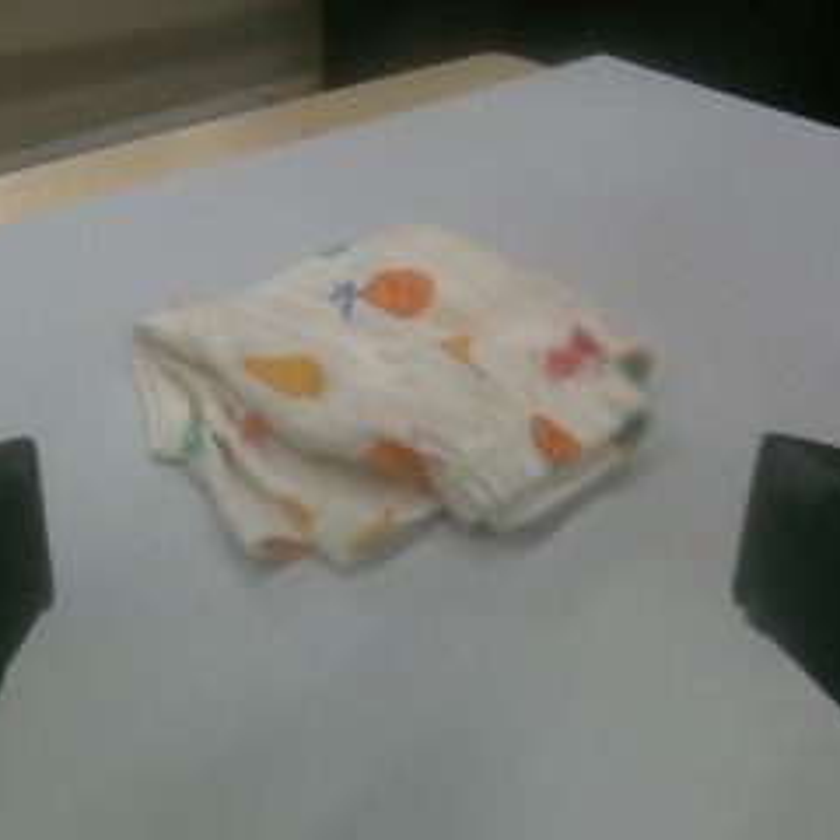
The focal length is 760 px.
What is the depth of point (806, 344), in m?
0.303
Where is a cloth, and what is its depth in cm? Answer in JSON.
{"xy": [404, 386], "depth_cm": 24.6}
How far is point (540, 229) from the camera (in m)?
0.372
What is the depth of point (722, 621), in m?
0.206
